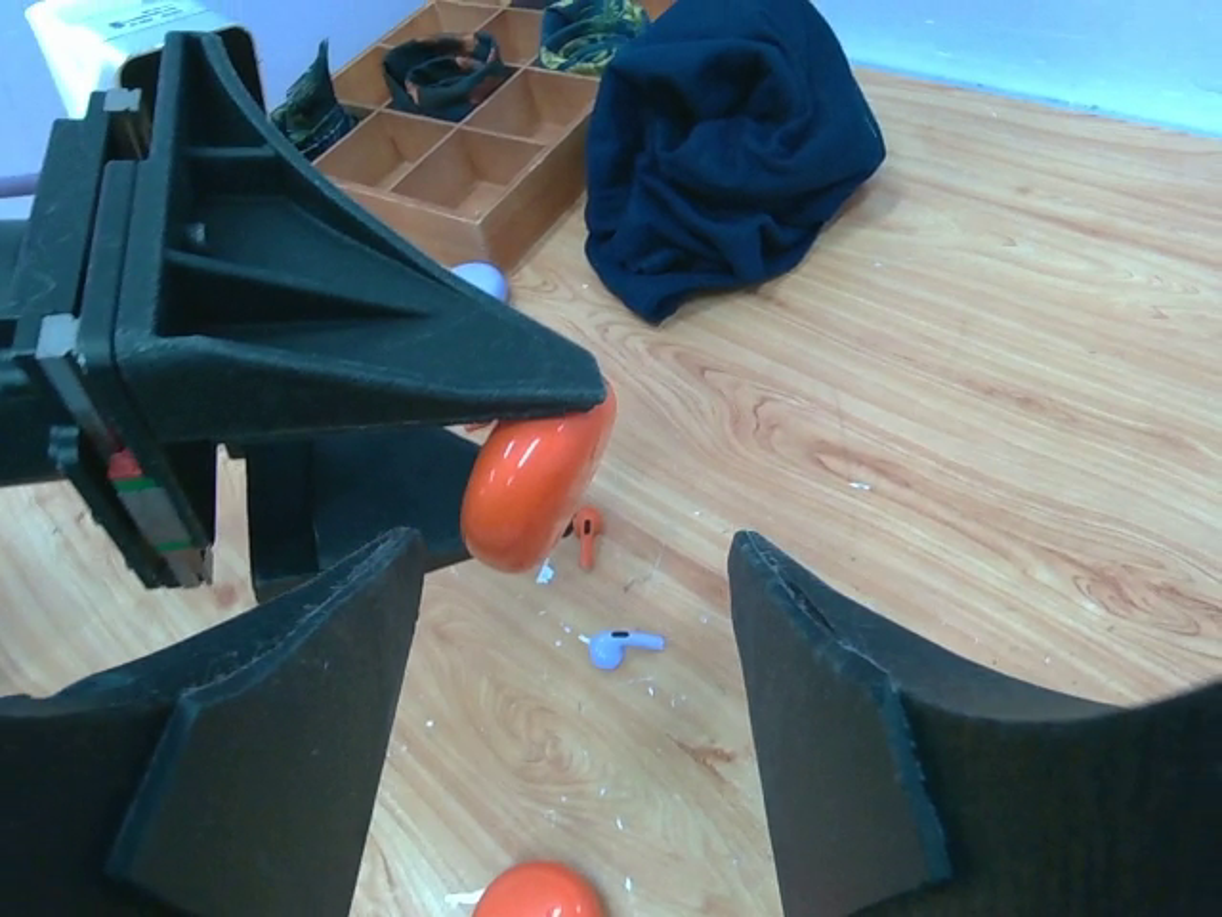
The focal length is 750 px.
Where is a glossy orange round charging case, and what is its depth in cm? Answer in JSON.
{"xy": [537, 467], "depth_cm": 14.4}
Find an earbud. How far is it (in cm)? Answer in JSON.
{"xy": [608, 644], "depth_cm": 32.6}
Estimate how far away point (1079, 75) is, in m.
0.52
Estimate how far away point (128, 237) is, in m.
0.12
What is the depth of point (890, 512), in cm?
35.3
